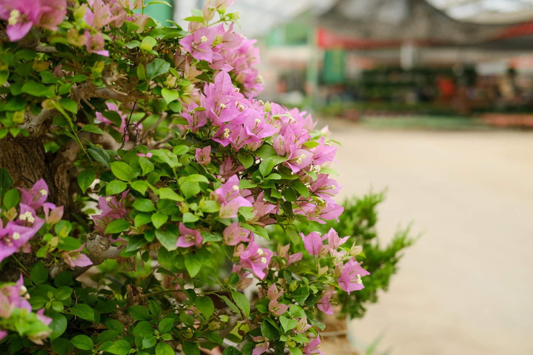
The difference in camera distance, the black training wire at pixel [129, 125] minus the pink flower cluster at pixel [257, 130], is 0.177 meters.
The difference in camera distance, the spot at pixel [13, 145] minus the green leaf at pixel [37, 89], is 0.164 meters.
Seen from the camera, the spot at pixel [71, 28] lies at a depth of 0.744 meters.
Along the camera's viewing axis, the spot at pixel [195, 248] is 0.773 meters out.
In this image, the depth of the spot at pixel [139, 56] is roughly 0.832 meters.
